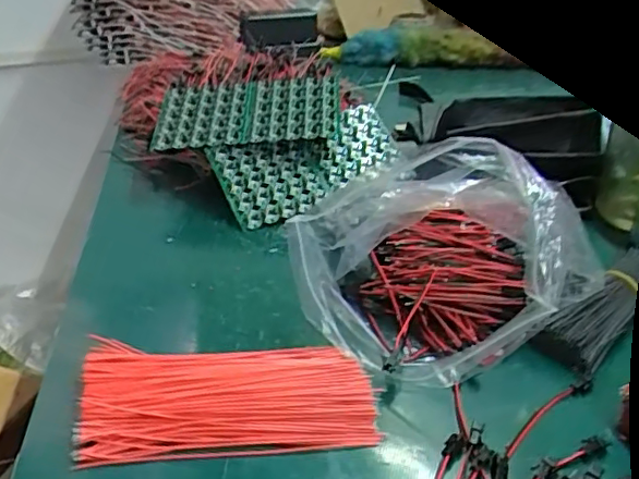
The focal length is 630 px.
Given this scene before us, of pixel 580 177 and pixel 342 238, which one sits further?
pixel 580 177

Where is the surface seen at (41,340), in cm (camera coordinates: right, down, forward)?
(-62.4, 22.7, 142.5)

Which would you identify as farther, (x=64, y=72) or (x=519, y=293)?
(x=64, y=72)

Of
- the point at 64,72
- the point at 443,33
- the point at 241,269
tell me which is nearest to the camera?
the point at 241,269

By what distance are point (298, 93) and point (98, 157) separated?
0.71 m

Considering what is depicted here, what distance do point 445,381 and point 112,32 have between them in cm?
94.4

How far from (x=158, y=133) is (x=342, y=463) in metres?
0.43

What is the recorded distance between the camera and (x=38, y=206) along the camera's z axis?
141.5 centimetres

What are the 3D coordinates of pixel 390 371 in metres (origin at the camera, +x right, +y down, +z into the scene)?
(0.047, 0.087, 0.415)

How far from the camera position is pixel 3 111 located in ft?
4.32

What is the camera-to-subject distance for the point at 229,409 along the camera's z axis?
386mm

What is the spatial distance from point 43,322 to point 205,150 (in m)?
0.99

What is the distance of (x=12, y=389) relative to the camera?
0.72 metres

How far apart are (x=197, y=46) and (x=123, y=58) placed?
0.468ft

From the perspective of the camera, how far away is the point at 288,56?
72.0cm

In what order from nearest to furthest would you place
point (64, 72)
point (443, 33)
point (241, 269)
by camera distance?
point (241, 269)
point (443, 33)
point (64, 72)

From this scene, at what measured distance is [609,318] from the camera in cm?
45.7

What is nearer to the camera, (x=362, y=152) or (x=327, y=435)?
(x=327, y=435)

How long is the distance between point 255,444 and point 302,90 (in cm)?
41.3

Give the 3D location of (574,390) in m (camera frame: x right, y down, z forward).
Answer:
(0.167, 0.099, 0.416)

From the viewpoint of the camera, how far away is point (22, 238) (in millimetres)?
1453

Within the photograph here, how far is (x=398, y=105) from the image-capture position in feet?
3.04

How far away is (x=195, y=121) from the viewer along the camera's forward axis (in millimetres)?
671
